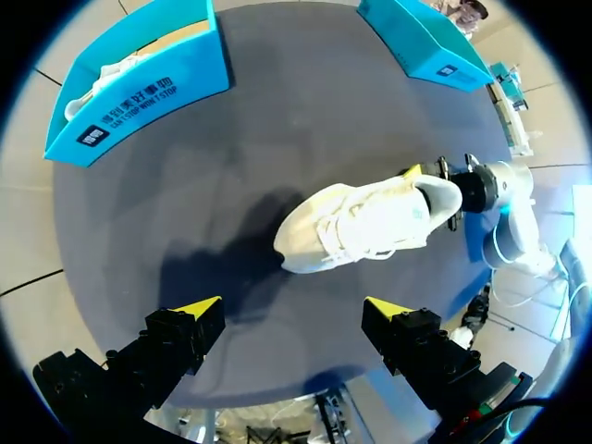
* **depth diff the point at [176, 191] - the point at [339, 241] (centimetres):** 5.0
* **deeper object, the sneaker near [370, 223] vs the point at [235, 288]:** point at [235, 288]
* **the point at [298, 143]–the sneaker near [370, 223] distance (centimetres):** 16.8
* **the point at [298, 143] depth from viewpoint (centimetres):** 28.8
